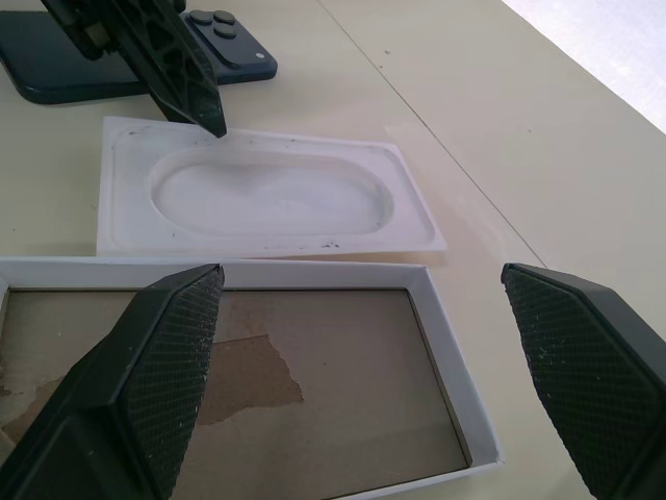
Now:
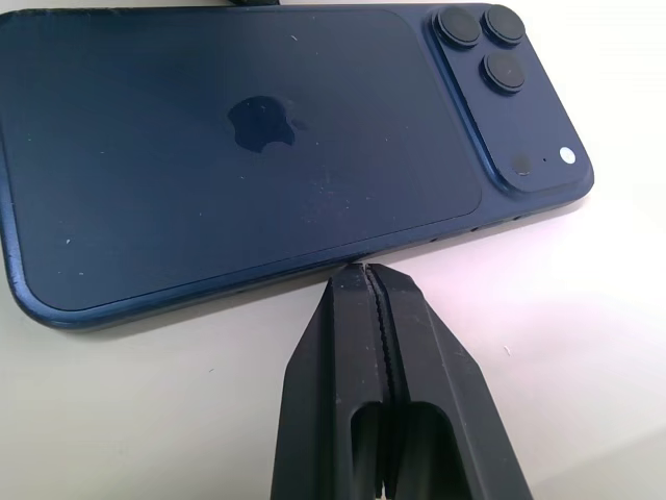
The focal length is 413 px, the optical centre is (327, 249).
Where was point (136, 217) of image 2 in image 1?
[46, 74]
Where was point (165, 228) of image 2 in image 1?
[59, 77]
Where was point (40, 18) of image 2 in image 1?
out of view
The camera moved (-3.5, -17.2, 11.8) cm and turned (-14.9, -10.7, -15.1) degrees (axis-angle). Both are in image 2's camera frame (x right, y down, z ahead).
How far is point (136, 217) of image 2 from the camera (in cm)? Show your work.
In image 1: (46, 74)
Lens distortion: small
Without the rotation = (46, 74) rotated by (14.9, 10.7, 15.1) degrees = (180, -111)
Disparity in y = -111 - 217 = -328 px
Pixels from centre = -111 - 249 = -360 px
Depth = (focal length * move down - pixels from centre * move ahead) / disparity = (413 * (-17.2) - (-360) * 11.8) / (-328) = (-7103.6 - (-4248)) / (-328) = -2855.6 / (-328) = 8.7 cm
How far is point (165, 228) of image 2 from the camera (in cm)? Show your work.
In image 1: (59, 77)
Lens distortion: small
Without the rotation = (59, 77) rotated by (14.9, 10.7, 15.1) degrees = (192, -106)
Disparity in y = -106 - 228 = -334 px
Pixels from centre = -106 - 249 = -355 px
Depth = (focal length * move down - pixels from centre * move ahead) / disparity = (413 * (-17.2) - (-355) * 11.8) / (-334) = (-7103.6 - (-4189)) / (-334) = -2914.6 / (-334) = 8.7 cm
